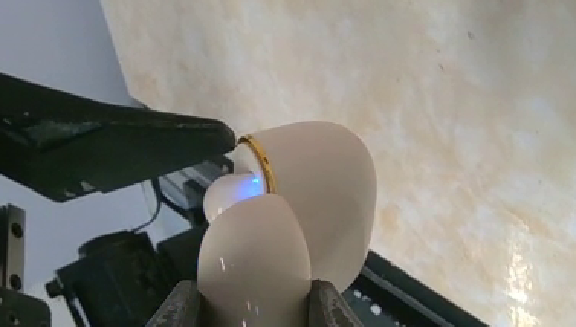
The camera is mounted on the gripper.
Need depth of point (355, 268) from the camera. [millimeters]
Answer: About 154 mm from the camera.
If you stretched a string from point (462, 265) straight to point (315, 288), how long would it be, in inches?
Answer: Just about 7.1 in.
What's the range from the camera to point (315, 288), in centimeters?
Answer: Maybe 13.4 cm.
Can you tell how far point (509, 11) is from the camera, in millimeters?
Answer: Maybe 222 mm.
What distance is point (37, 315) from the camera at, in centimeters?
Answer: About 21.9 cm.
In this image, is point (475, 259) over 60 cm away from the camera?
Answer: no
